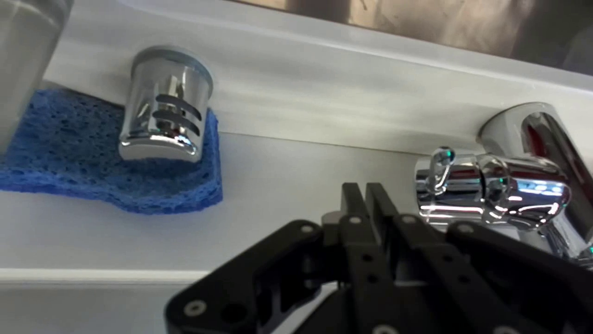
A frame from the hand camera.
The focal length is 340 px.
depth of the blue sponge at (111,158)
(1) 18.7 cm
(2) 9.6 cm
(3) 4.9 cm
1
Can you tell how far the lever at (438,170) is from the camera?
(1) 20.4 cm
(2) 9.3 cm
1
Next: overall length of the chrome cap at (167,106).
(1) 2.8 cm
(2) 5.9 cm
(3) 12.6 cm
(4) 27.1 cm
2
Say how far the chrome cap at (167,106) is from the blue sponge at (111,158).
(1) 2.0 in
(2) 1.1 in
1
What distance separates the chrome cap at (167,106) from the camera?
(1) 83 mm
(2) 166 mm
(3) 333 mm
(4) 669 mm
2
